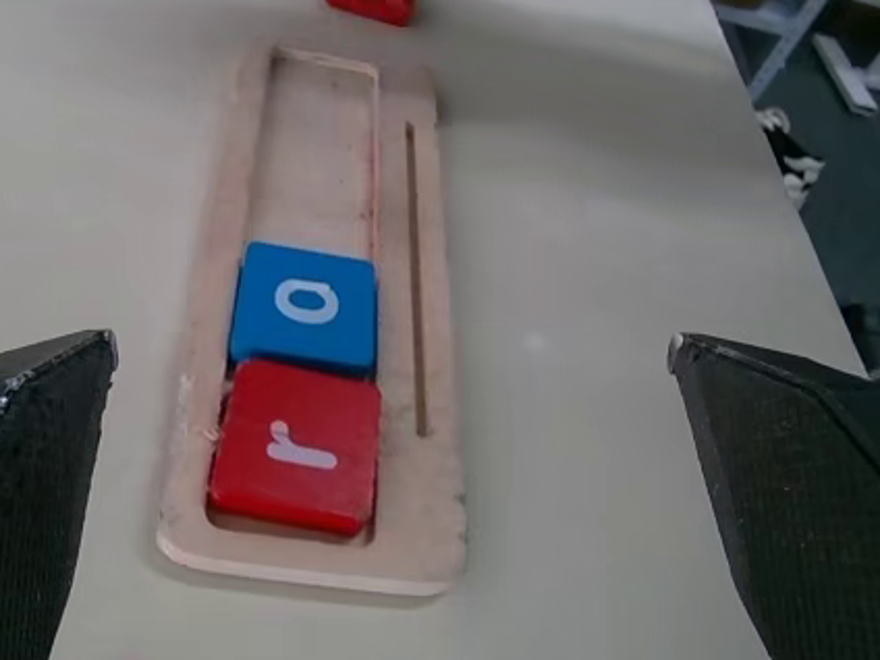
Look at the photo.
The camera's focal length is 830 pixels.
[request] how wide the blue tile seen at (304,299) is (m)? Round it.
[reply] Around 0.03 metres.
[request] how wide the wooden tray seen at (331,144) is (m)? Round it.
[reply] Around 0.06 metres.
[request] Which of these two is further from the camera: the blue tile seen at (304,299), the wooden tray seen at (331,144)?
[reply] The wooden tray.
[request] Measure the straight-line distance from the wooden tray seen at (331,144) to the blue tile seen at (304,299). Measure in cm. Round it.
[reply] Around 6 centimetres.
